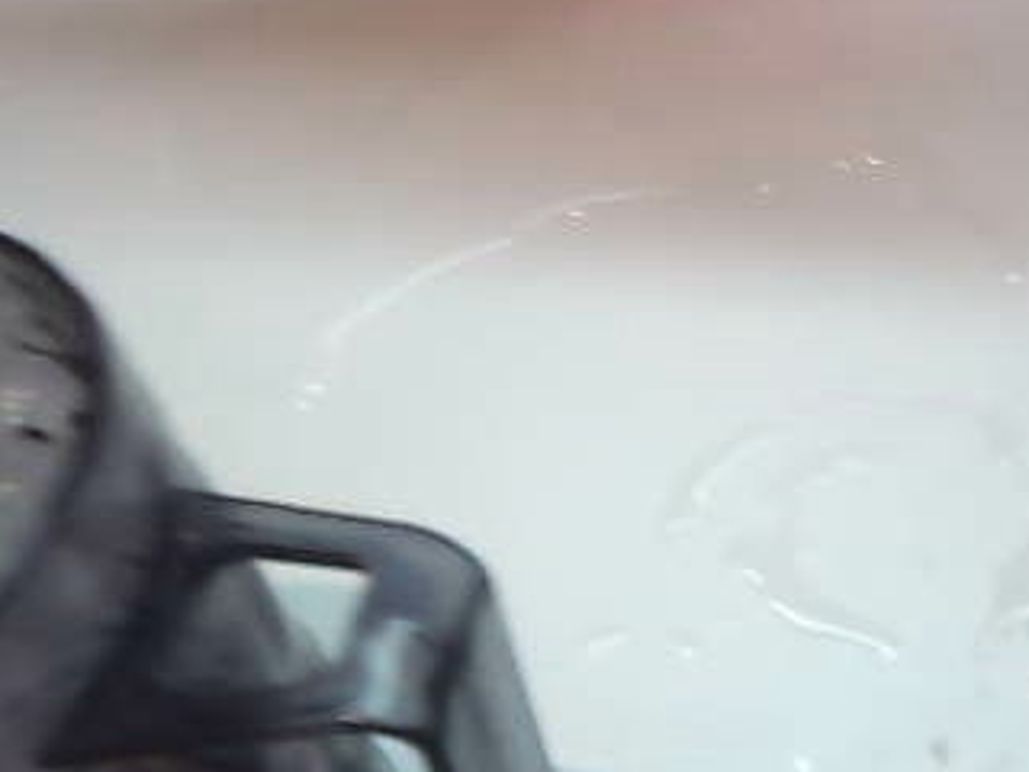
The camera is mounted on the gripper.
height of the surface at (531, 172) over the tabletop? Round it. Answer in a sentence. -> Measured up from the tabletop, the surface at (531, 172) is at 0 inches.
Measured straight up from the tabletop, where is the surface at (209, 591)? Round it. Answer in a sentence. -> Relative to the tabletop, the height of the surface at (209, 591) is 3 inches.
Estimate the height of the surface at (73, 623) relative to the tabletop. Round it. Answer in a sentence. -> Relative to the tabletop, the height of the surface at (73, 623) is 4 inches.
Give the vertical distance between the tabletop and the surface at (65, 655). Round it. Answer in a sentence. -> The surface at (65, 655) is 3 inches above the tabletop.
